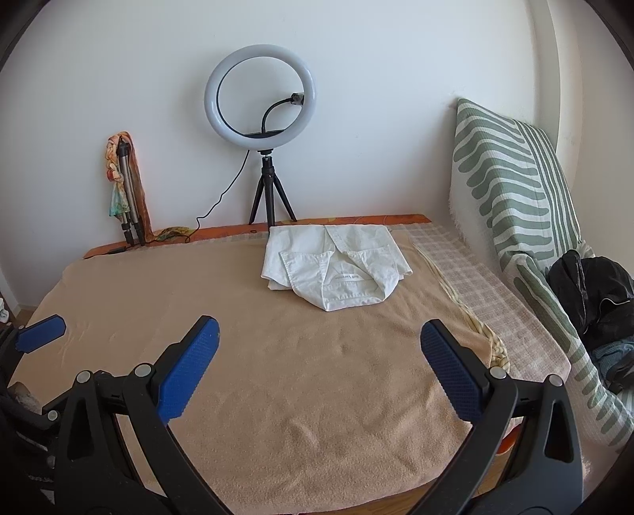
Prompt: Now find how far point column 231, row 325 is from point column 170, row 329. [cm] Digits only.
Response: 10.9

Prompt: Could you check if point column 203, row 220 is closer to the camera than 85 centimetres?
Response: Yes.

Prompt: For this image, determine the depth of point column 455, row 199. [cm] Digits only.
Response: 63.8

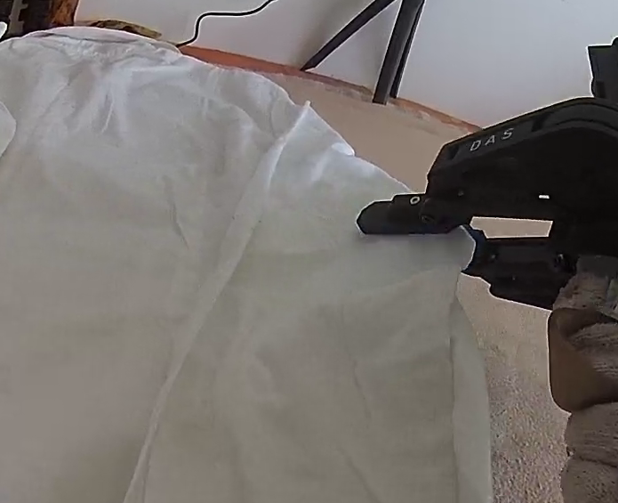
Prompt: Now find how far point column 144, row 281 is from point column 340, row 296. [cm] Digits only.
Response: 9.0

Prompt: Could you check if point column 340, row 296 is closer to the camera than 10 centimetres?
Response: No.

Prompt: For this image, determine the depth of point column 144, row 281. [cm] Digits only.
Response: 24.0

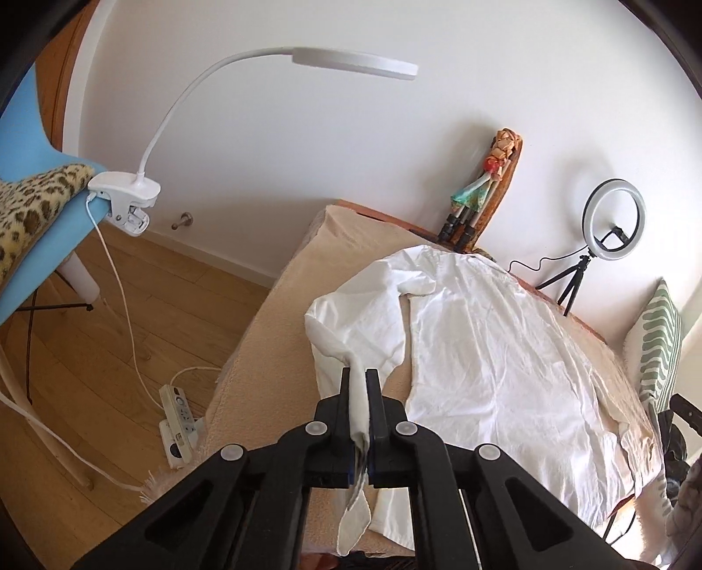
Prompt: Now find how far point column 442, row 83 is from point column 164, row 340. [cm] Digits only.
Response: 90.7

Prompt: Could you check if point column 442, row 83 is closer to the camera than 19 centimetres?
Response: No.

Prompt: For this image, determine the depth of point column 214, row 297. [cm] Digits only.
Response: 71.6

